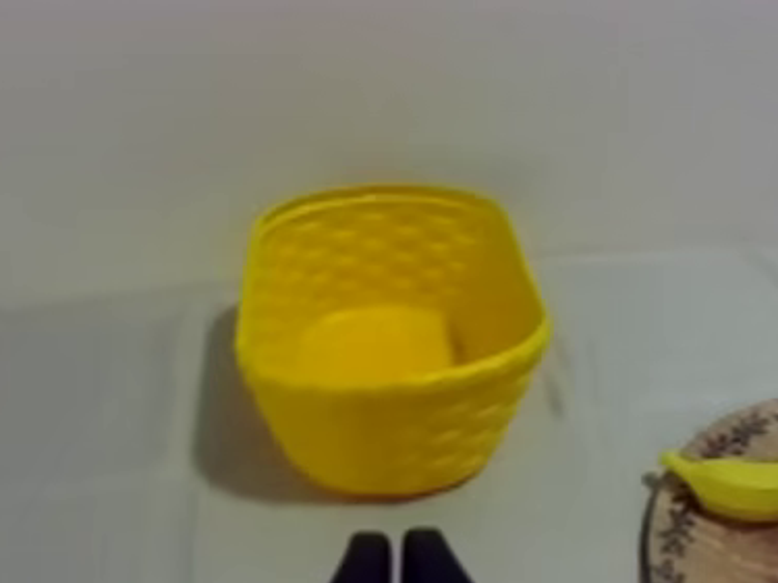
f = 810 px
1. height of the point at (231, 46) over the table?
It's 218 millimeters up.
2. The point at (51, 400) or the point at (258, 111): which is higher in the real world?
The point at (258, 111) is higher.
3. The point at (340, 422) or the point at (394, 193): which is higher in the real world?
The point at (394, 193) is higher.
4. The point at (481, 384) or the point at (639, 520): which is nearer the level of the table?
The point at (639, 520) is lower.
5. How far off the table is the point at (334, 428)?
Its height is 78 millimeters.
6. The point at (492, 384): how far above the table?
It's 98 millimeters up.
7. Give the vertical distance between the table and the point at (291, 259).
It's 69 millimeters up.
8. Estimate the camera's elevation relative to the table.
The camera is at 410 millimeters.
